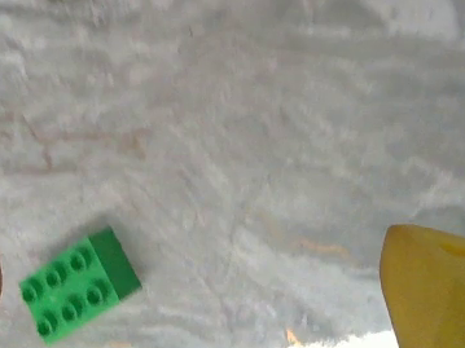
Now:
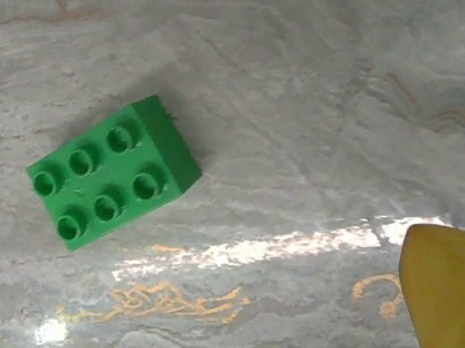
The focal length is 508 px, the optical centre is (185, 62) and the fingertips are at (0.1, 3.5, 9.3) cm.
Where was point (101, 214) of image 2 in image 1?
[66, 316]
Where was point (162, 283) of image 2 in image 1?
out of view
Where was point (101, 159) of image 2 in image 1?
[66, 275]
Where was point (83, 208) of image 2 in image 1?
[54, 312]
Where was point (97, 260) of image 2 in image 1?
out of view
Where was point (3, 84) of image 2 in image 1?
[7, 217]
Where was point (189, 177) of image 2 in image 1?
[129, 289]
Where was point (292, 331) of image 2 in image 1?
out of view
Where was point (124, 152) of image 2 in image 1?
[80, 270]
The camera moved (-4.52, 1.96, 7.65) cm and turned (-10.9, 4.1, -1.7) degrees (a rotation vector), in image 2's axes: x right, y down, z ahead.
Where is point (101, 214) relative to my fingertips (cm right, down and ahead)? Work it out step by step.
Same point in image 1: (66, 316)
Lens distortion: small
Without the rotation = (66, 316) rotated by (10.9, -4.1, 1.7) degrees = (31, 204)
Disparity in x = 31 - 101 = -70 px
Pixels from centre = 31 - 185 = -154 px
Depth = (focal length * move right - pixels from centre * move ahead) / disparity = (508 * (-4.52) - (-154) * 7.65) / (-70) = (-2296.16 - (-1178.1)) / (-70) = -1118.06 / (-70) = 16.0 cm
Right of the camera = (x - centre x) * depth / focal length = (101 - 185) * 16.0 / 508 = -2.6 cm
Down from the camera = (y - centre y) * depth / focal length = (214 - 62) * 16.0 / 508 = 4.8 cm
Offset = (right, down, depth) - fingertips = (-2.6, 4.8, 16.0) - (0.1, 3.5, 9.3) = (-2.7, 1.3, 6.7) cm
Would the fingertips close on that exact spot? no
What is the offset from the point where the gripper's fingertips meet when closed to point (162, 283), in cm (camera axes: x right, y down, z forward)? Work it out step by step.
Same point in image 1: out of view, so can't triangulate
Depth by eye ≈ 17.8 cm
Right of the camera = (x - centre x) * depth / focal length = (162 - 185) * 17.8 / 508 = -0.8 cm
Down from the camera = (y - centre y) * depth / focal length = (283 - 62) * 17.8 / 508 = 7.7 cm
Offset = (right, down, depth) - fingertips = (-0.8, 7.7, 17.8) - (0.1, 3.5, 9.3) = (-0.9, 4.2, 8.5) cm
Would the fingertips close on that exact spot? no
